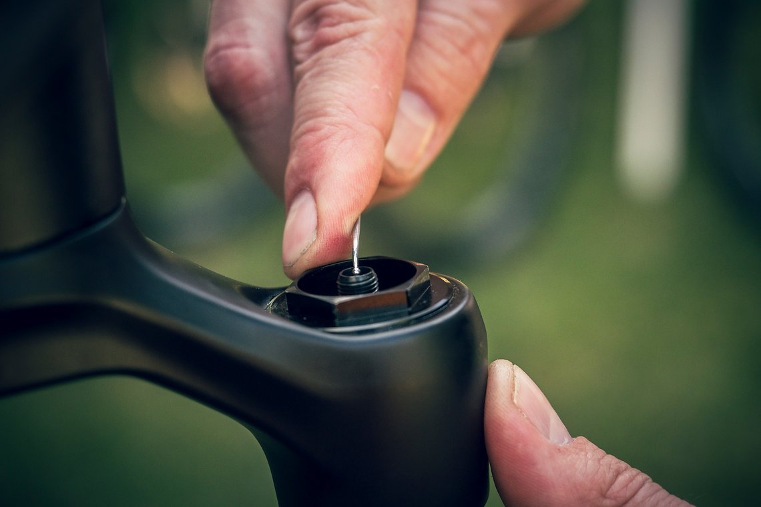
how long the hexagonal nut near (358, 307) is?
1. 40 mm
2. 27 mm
2.
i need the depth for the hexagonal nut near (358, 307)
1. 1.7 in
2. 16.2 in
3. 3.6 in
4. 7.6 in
4.
